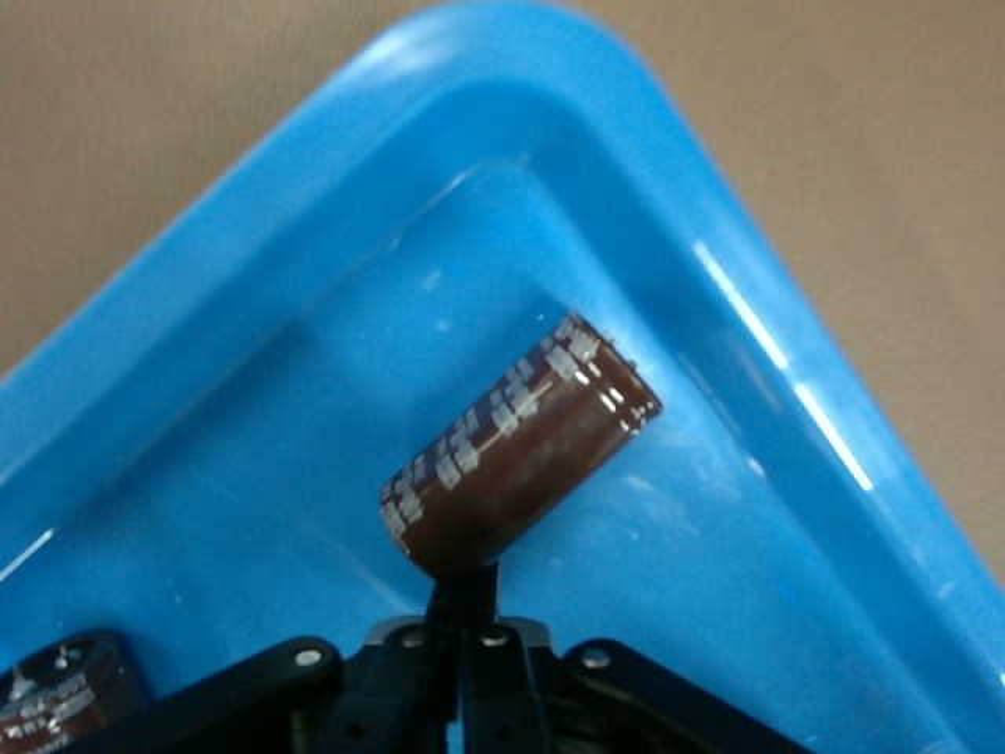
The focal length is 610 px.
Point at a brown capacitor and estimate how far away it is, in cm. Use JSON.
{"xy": [518, 456], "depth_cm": 11.9}
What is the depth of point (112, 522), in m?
0.147
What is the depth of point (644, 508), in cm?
15.5
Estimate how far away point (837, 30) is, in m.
0.132
